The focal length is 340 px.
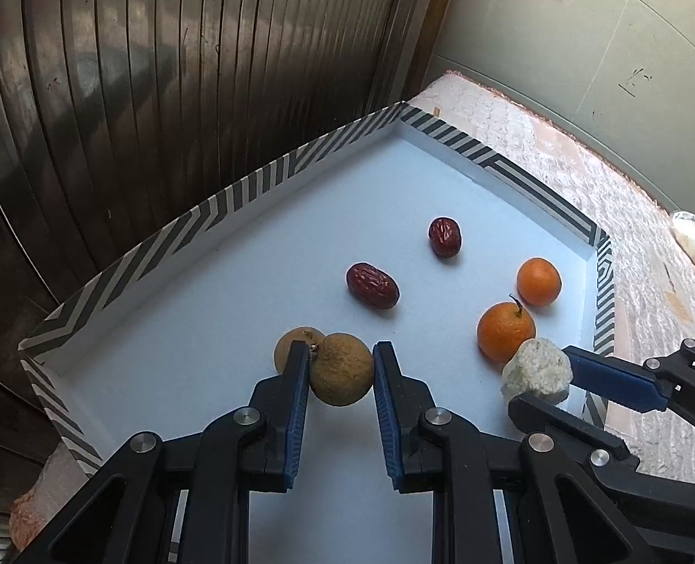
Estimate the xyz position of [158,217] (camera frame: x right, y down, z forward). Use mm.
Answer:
(-156, -52, 248)

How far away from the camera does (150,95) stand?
0.580ft

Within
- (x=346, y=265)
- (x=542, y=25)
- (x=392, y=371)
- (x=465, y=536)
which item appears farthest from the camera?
(x=542, y=25)

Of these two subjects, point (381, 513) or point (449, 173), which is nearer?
point (381, 513)

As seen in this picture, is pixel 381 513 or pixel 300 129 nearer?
pixel 381 513

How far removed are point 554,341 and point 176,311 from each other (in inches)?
8.74

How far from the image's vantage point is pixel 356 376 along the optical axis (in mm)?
106

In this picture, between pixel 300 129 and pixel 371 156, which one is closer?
pixel 371 156

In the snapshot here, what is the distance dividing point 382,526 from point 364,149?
9.91 inches

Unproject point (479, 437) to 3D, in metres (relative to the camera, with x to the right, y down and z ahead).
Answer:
(0.031, 0.036, 0.070)

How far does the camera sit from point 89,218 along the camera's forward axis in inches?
6.96

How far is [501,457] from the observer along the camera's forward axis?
0.07 m

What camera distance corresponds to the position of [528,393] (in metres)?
0.12

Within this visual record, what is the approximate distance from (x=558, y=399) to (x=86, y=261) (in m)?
0.28

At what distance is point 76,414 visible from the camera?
0.10 metres

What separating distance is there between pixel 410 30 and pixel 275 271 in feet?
2.15

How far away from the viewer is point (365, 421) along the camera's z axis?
0.14 m

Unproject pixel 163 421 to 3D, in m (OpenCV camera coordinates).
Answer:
(-0.076, 0.059, 0.120)

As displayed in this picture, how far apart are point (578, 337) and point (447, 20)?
756 mm

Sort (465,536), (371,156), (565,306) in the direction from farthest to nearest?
1. (371,156)
2. (565,306)
3. (465,536)

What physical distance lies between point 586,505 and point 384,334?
12.9 cm

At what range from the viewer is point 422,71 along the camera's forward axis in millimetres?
683

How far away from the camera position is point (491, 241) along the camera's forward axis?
23.5 cm
